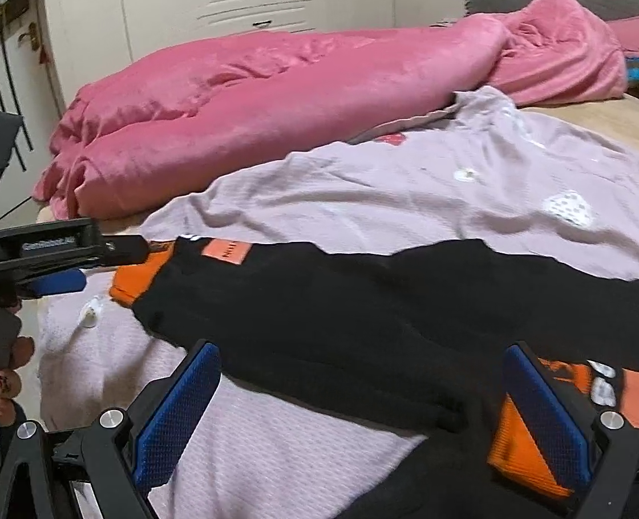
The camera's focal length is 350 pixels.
From the camera's point of view, is pixel [187, 177] more than 91 cm away? True or false?
false
Which one is farther, camera-wise: pixel [251, 407] or pixel [150, 68]?
pixel [150, 68]
In the actual world, pixel [150, 68] is how far from pixel [187, 177], in cm?
approx. 26.9 cm
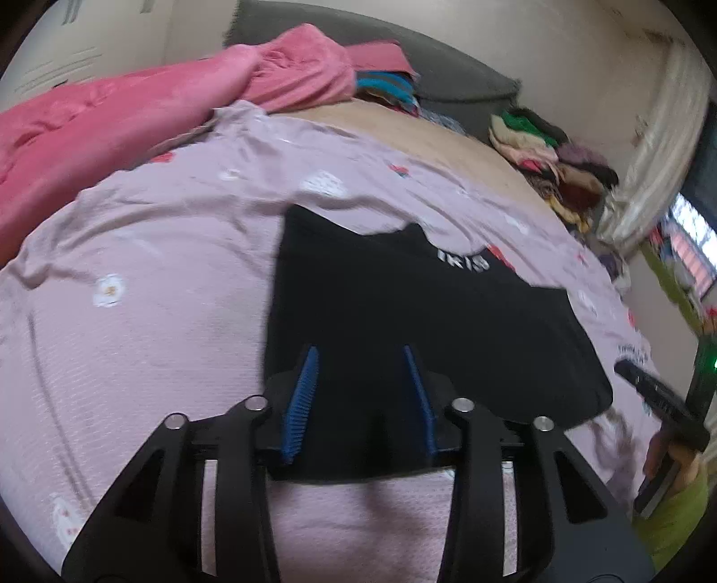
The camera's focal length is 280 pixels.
From the camera's point of view, is pixel [323, 107] more than 200 cm away? True or false?
false
Which one is farther, camera-wise: pixel [503, 177] or pixel [367, 253]?
pixel [503, 177]
In the actual world, pixel [358, 216] is how far from pixel [517, 318], in cm?
approx. 23.2 cm
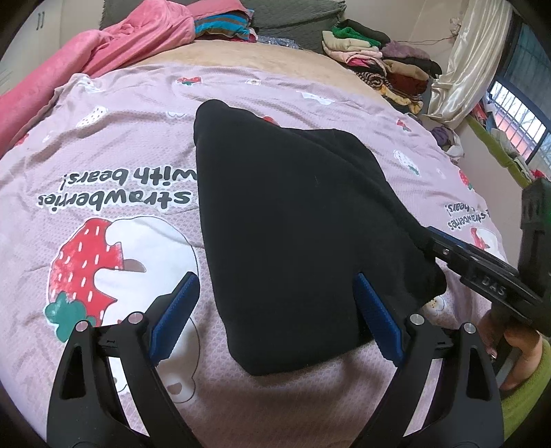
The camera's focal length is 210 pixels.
From the camera's point of view, is pixel [160, 166] more than 11 cm away? True or false?
true
Which one is farther, camera-wise: pixel [256, 97] or pixel [293, 294]?
pixel [256, 97]
In the actual world, pixel [146, 69] is how far from pixel [422, 80], in cm?
approx. 197.2 cm
